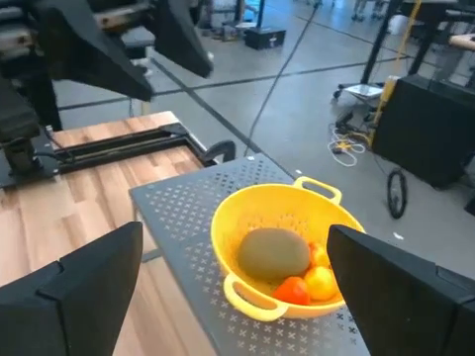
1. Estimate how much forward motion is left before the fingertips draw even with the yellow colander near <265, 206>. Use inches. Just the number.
9.5
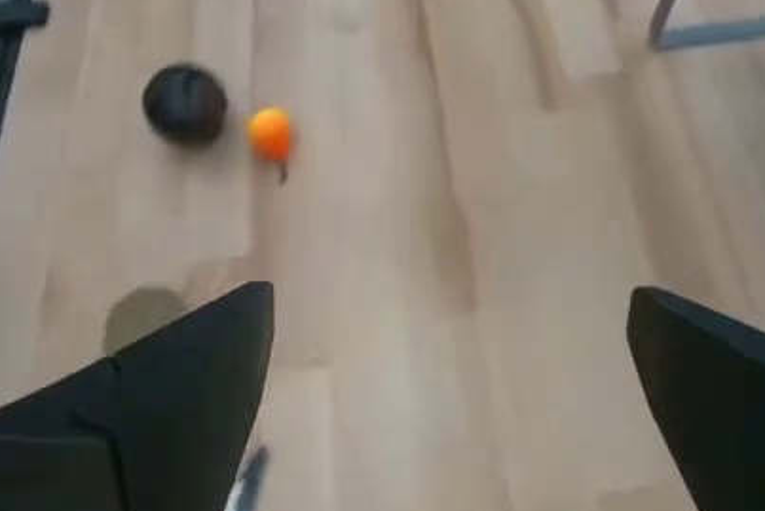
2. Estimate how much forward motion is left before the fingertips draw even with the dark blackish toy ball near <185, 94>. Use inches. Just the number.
12.3
